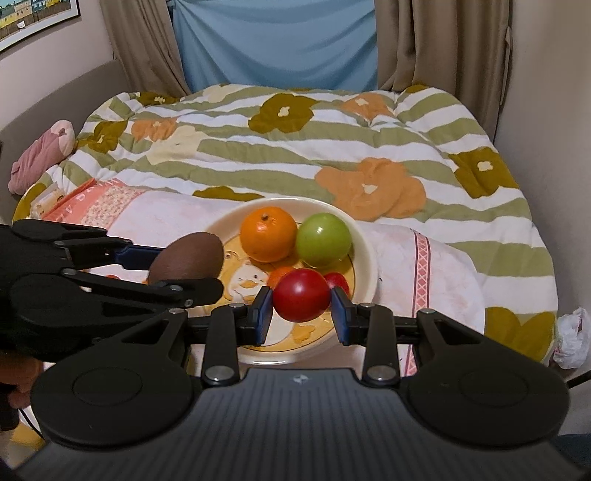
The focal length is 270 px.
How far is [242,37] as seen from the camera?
1230 mm

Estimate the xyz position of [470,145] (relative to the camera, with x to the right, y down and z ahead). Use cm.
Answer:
(55.3, -26.8, 73.9)

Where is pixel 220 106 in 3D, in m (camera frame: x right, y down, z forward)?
(-0.348, -0.539, 1.102)

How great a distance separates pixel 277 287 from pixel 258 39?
1.53m

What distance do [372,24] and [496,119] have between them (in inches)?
29.77

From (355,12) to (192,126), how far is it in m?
0.96

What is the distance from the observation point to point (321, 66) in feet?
4.19

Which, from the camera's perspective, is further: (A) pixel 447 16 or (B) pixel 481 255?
(A) pixel 447 16

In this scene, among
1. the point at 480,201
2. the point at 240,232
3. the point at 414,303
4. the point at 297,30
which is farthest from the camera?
the point at 297,30

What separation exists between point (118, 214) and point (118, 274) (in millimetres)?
140

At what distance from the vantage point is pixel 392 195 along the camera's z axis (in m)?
0.62

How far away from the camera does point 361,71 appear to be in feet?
4.09

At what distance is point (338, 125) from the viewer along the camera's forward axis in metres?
0.79

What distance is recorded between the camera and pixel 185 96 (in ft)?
4.50

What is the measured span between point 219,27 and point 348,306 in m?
1.66

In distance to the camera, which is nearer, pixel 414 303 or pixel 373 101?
pixel 414 303

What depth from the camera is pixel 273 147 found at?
0.81 m

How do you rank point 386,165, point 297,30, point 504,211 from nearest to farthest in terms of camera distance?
point 504,211, point 386,165, point 297,30

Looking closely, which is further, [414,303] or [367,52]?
[367,52]

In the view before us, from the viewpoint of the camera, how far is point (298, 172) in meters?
0.72

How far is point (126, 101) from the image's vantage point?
1.14m

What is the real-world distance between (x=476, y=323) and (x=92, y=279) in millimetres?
290

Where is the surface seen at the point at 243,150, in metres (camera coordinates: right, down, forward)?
(-0.173, -0.243, 0.822)
